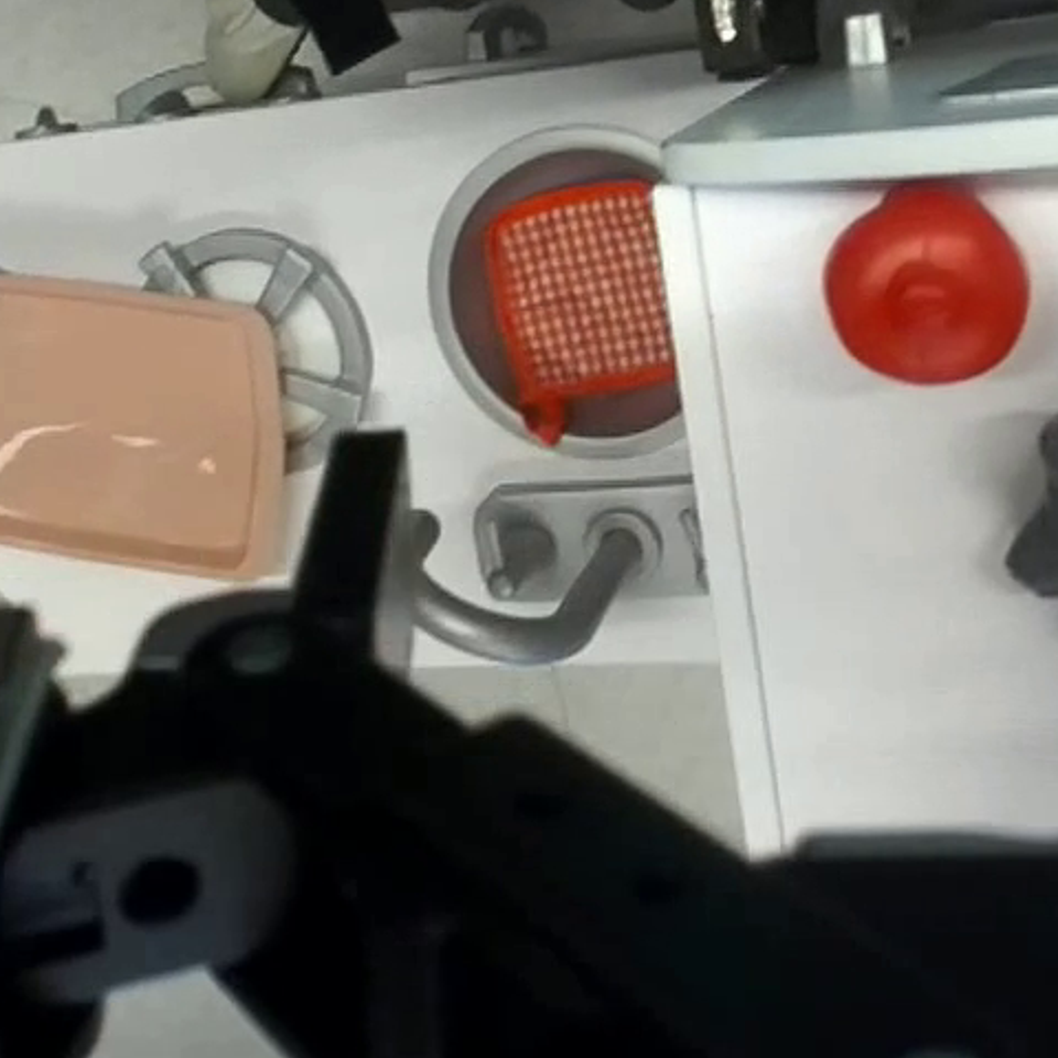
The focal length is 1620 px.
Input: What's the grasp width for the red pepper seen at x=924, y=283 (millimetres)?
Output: around 38 mm
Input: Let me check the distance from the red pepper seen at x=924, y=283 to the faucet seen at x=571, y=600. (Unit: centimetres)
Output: around 41.1 cm
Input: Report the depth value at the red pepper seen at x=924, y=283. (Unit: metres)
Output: around 0.314 m
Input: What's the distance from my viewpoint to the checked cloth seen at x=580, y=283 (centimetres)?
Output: around 80.5 cm
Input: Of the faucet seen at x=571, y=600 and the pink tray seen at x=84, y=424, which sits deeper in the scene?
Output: the pink tray
